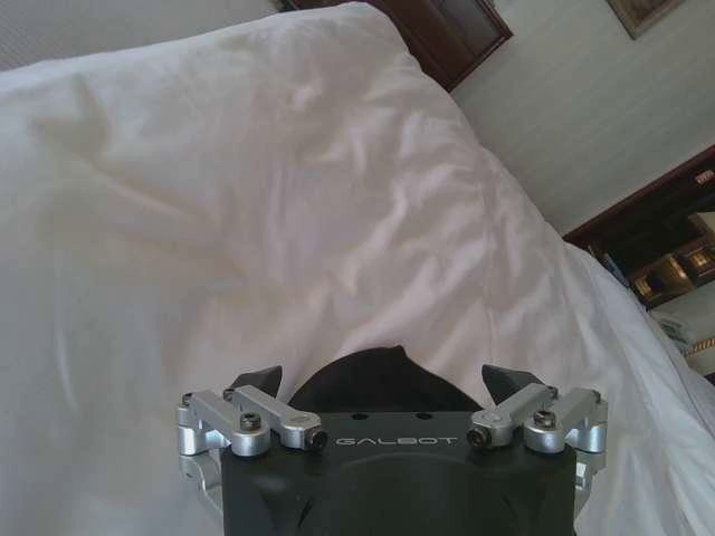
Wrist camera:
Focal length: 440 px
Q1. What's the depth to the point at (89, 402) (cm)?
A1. 19.1 cm.

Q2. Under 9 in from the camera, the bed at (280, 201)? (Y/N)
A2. N.

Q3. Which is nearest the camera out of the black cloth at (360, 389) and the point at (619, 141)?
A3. The black cloth at (360, 389).

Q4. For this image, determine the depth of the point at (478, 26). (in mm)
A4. 2431 mm.

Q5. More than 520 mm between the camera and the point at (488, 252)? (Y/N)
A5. Y.

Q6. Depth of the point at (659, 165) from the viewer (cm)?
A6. 312.1 cm.

